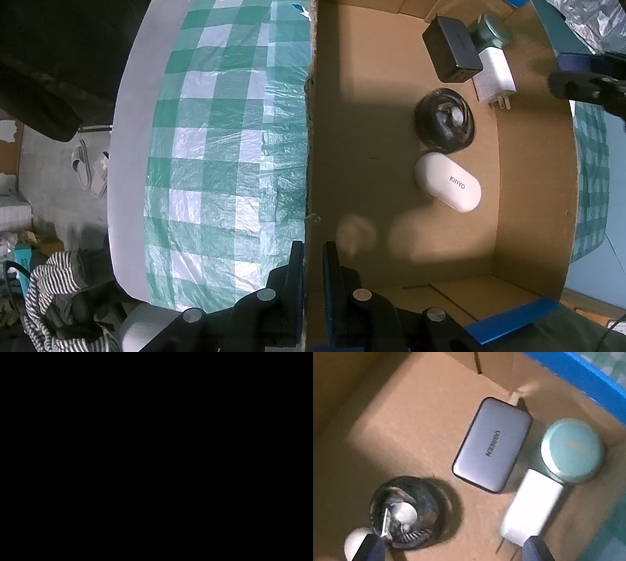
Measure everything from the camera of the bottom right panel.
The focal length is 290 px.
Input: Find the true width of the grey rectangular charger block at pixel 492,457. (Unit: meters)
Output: Around 0.041 m.
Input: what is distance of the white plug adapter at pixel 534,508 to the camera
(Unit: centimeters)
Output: Around 18.9 cm.
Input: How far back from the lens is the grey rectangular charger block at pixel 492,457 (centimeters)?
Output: Around 20.7 cm.
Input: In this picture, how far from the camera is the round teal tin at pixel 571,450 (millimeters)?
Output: Around 175 mm.
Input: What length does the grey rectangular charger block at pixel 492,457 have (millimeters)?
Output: Around 67 mm.
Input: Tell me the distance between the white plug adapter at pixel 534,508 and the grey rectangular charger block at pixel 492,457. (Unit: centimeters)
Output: Around 4.8 cm.
